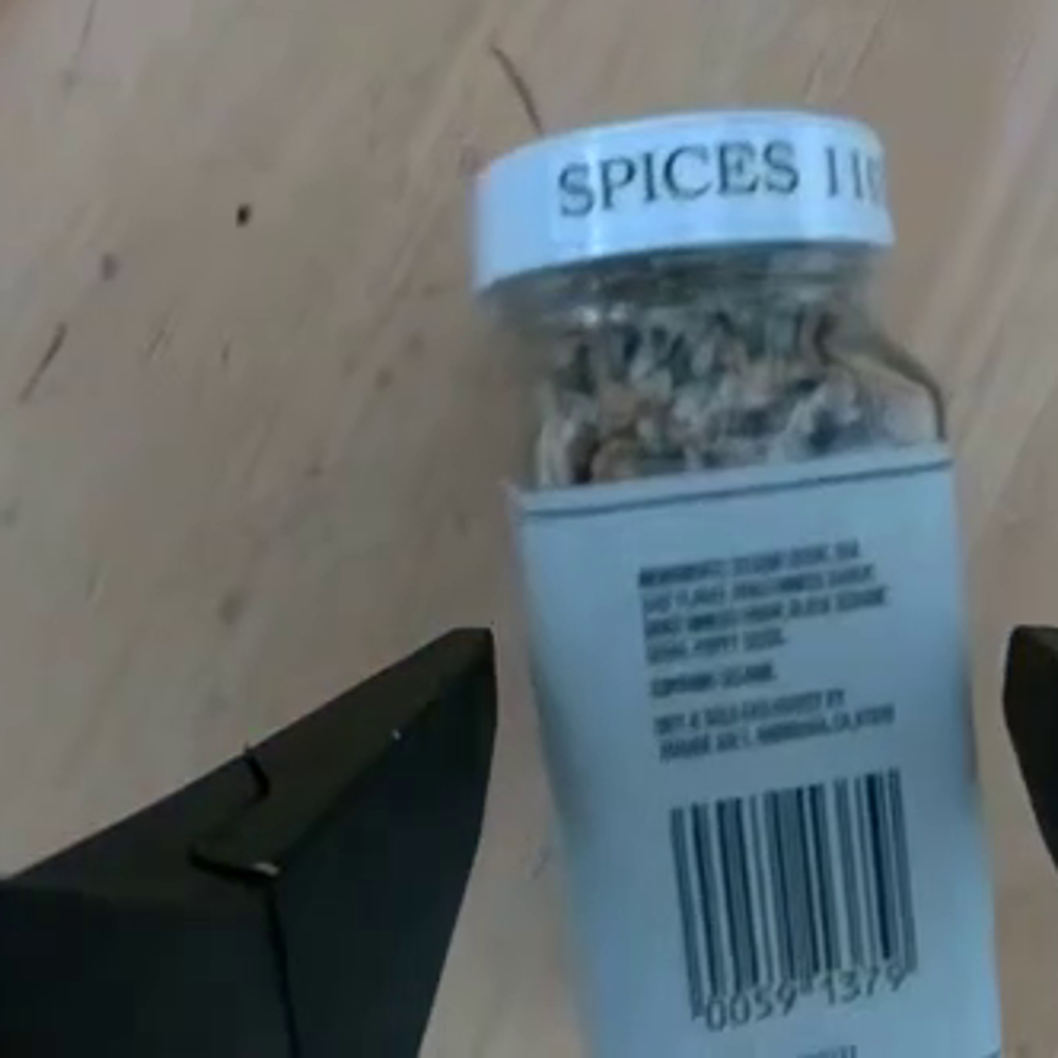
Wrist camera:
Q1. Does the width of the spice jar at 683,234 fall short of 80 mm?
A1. Yes.

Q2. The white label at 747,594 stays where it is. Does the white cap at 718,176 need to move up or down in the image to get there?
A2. Down.

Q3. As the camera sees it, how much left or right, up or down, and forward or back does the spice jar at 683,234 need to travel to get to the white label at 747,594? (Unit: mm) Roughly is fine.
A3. 6 mm right, then 31 mm down, then 0 mm forward.

